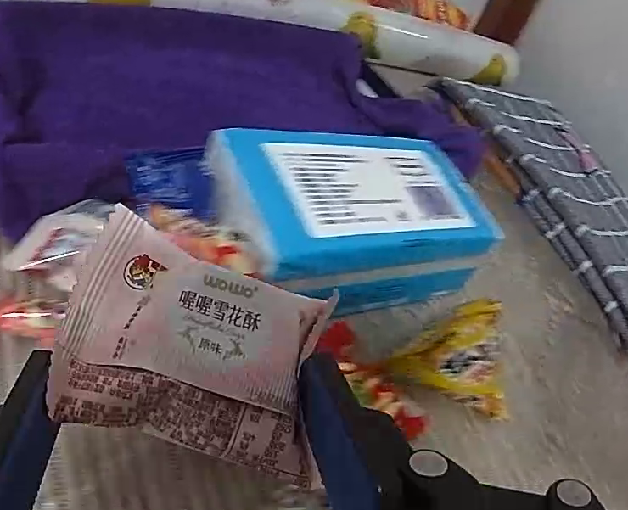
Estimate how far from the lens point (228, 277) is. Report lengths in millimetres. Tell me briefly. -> Seen from the camera, point (228, 277) lies at a depth of 120 mm.
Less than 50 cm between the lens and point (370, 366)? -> yes
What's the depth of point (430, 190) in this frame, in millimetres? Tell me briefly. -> Seen from the camera, point (430, 190) lies at a depth of 292 mm.
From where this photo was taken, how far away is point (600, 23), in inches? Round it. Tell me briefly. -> The camera sees point (600, 23) at a depth of 25 in.
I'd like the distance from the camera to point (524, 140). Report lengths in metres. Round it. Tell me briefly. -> The estimated depth of point (524, 140) from the camera is 0.48 m.
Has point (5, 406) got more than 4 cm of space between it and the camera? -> yes
